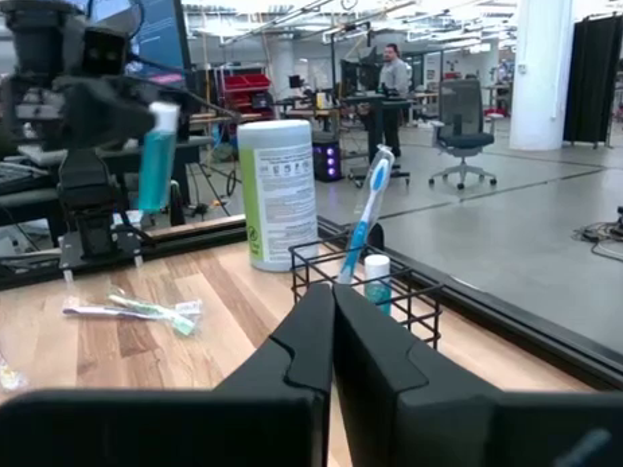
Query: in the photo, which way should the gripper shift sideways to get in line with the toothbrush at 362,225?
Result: right
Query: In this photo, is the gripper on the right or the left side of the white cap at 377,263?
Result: left
